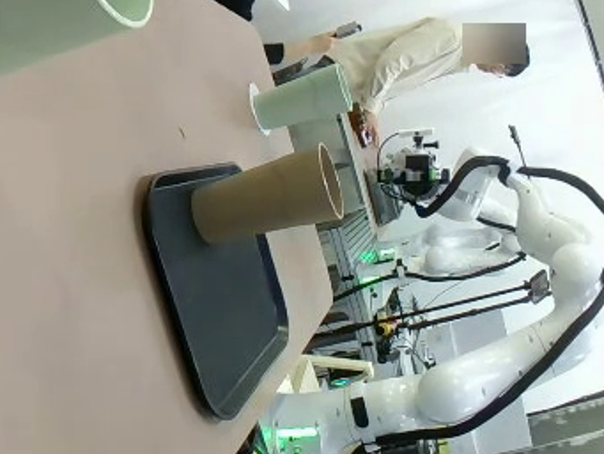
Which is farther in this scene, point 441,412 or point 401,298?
point 401,298

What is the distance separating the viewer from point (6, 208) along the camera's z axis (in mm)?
407

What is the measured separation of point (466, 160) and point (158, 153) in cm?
80.4

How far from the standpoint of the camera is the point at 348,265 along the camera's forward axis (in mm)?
2624

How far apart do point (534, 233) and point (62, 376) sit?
3.446 ft

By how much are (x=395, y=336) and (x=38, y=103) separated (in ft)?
8.19

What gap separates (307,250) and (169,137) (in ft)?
1.75

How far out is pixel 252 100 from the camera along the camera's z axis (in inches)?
43.10

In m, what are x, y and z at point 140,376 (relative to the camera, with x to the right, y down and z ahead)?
(-0.136, 0.126, 0.521)

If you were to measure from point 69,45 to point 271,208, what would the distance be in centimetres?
40.0

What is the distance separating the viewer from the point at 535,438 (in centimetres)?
479.1

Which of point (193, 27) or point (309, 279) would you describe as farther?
point (309, 279)

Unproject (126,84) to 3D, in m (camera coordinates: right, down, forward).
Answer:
(-0.179, -0.148, 0.634)

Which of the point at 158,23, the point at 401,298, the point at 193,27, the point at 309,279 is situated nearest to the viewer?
the point at 158,23

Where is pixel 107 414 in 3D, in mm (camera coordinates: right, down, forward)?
(-148, 140, 457)

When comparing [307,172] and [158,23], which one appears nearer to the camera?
[307,172]

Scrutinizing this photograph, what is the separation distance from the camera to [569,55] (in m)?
3.20

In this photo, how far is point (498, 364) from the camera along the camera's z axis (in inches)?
42.12

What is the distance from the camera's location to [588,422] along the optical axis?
4749 mm

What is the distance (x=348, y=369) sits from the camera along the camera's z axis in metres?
1.92

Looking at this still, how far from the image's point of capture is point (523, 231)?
4.236 ft

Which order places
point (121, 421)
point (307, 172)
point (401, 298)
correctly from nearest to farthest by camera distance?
point (121, 421) → point (307, 172) → point (401, 298)

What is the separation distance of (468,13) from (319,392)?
98.23 inches
